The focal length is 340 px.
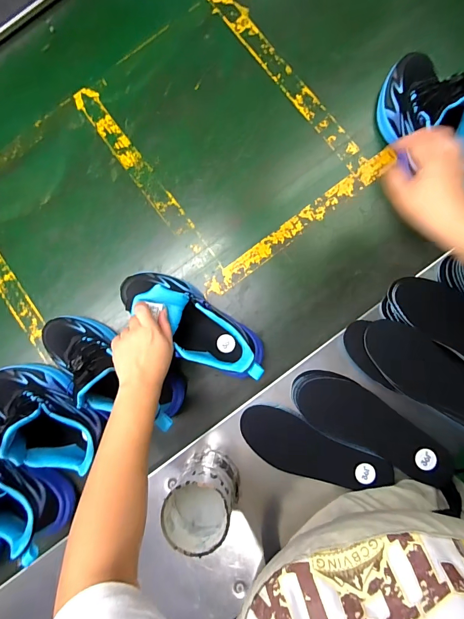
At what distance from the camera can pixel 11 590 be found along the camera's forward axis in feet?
1.87

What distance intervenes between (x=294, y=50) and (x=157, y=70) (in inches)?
9.70

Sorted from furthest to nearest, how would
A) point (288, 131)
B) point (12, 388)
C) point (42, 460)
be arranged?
point (288, 131), point (12, 388), point (42, 460)

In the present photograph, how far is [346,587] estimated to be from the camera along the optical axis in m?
0.24

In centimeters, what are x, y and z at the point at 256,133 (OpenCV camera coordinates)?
(4.1, -29.6, 57.6)

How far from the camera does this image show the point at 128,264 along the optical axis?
1.879ft

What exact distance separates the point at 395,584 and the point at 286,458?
268 mm

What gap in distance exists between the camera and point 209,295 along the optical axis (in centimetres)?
56.1

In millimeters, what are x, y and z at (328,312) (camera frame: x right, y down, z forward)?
(156, 5, 553)

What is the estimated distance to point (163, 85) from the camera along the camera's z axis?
1.961 ft

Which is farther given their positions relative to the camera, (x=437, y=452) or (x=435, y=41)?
(x=435, y=41)

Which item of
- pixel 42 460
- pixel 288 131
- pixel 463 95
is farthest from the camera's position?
pixel 288 131

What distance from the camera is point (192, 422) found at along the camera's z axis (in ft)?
1.77

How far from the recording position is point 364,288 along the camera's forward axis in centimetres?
54.7

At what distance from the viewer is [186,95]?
59.2 cm

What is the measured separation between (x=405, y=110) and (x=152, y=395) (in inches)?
21.28

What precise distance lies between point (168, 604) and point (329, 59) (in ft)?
2.99

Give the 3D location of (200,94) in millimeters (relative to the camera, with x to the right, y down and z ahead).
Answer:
(-55, -370, 589)

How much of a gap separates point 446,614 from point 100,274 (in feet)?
1.84

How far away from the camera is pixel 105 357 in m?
0.46

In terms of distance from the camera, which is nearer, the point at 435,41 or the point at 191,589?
the point at 191,589

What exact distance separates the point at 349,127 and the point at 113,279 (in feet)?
1.56

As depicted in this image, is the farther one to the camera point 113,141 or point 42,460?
point 113,141
